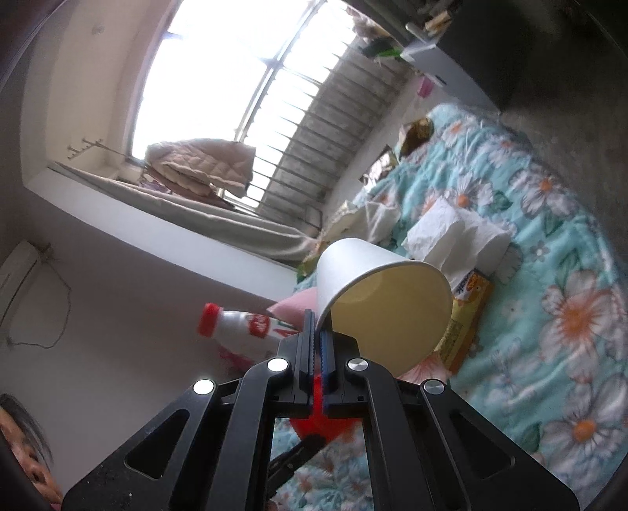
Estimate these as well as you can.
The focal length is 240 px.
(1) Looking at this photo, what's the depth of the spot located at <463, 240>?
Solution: 6.8 inches
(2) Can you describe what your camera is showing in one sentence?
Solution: My gripper is holding a paper cup by its rim above a floral blanket with various items on it, in a room with a bright barred window.
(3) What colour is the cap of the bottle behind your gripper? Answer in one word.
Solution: Red
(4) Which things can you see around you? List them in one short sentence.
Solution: I can see a paper cup, a bottle, a yellow packet, crumpled white tissue, a floral blanket and a window with bars.
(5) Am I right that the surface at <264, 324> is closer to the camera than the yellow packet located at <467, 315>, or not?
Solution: no
